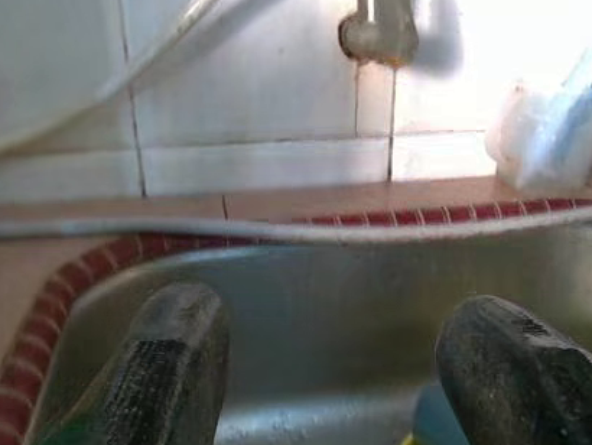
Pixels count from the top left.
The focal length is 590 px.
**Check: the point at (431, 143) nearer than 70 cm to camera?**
Yep

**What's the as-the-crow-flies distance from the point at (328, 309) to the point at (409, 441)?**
10 cm

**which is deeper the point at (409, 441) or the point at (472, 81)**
The point at (472, 81)

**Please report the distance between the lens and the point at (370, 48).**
36 cm

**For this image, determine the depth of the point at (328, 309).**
38 cm

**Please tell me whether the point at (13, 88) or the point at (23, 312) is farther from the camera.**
The point at (13, 88)

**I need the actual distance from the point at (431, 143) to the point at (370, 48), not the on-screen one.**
11 cm

